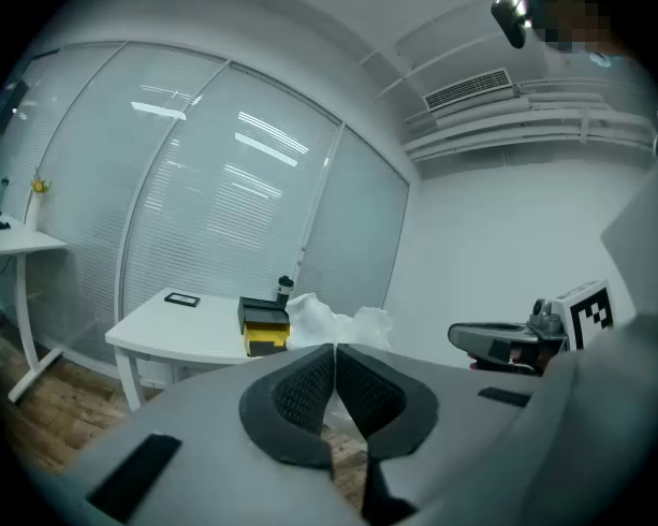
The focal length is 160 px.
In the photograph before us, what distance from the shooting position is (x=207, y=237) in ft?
2.519

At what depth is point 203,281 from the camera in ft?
2.533

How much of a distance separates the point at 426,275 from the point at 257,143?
173.8 centimetres

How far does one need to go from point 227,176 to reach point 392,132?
1784 mm

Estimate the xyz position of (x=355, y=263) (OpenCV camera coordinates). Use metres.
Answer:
(0.230, 0.004, 1.376)

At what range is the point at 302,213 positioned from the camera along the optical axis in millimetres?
1069

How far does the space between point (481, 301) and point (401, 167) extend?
62.05 inches

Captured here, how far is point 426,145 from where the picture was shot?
4.811 ft

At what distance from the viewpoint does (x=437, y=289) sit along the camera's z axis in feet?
4.259

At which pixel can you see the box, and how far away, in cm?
(264, 325), 59.1 cm

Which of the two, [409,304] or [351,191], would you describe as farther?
[409,304]

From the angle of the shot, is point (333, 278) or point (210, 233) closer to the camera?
point (210, 233)

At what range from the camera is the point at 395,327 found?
4.823 ft

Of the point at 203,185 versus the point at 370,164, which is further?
the point at 370,164

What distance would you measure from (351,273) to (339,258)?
18.3 centimetres

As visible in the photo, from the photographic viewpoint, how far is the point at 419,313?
4.420ft

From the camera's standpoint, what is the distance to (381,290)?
5.265 ft

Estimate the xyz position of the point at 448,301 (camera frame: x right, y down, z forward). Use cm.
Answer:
(103.3, 33.1, 119.5)
